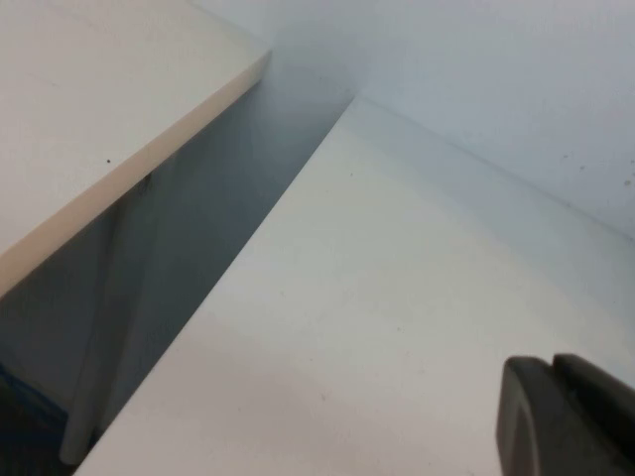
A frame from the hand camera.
Prompt: Estimate the distance between the camera and the spot at pixel (391,234). In m, please. Use a full sentence.
Response: The spot at pixel (391,234) appears at a camera distance of 0.436 metres.

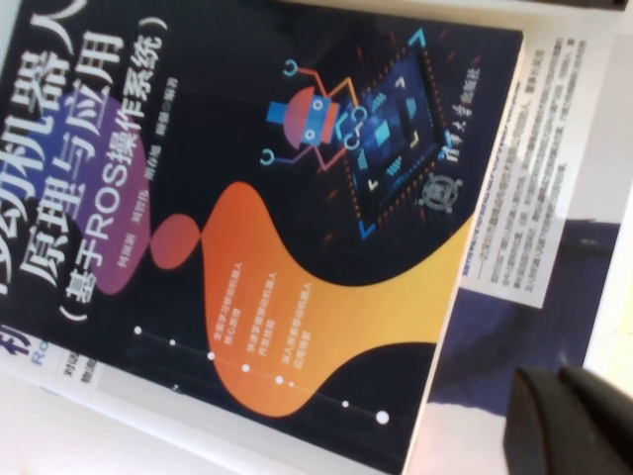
Prompt: Estimate the distance between the camera and the spot at pixel (406,407). In m, please. Use a full sentence.
Response: The spot at pixel (406,407) appears at a camera distance of 0.226 metres.

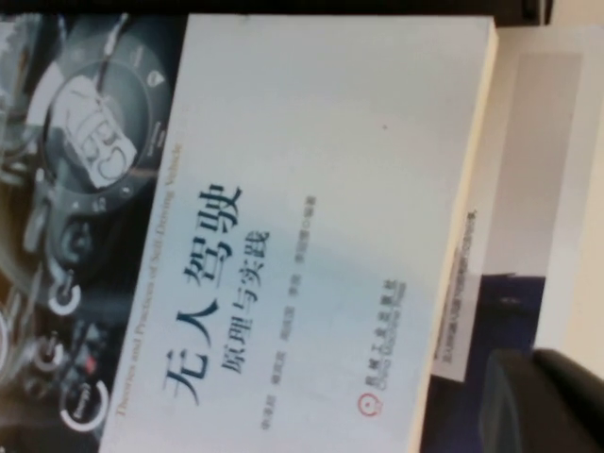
Prompt: Estimate the distance between the camera and the spot at pixel (574,369). In m, please. Use a full sentence.
Response: The spot at pixel (574,369) appears at a camera distance of 0.105 metres.

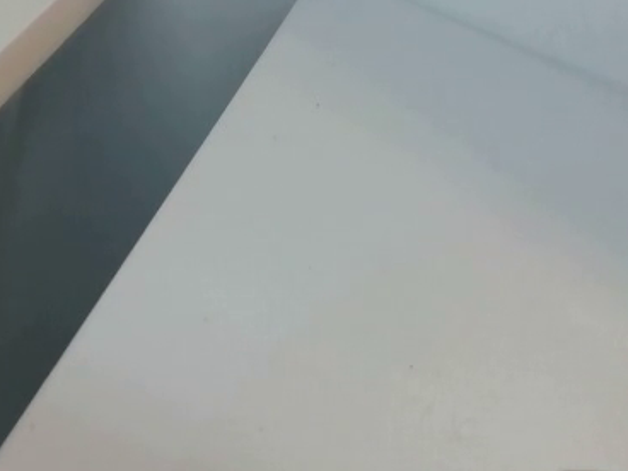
Prompt: Estimate the distance between the camera and the spot at pixel (319,62). In m, please. Use a full sentence.
Response: The spot at pixel (319,62) appears at a camera distance of 0.519 metres.

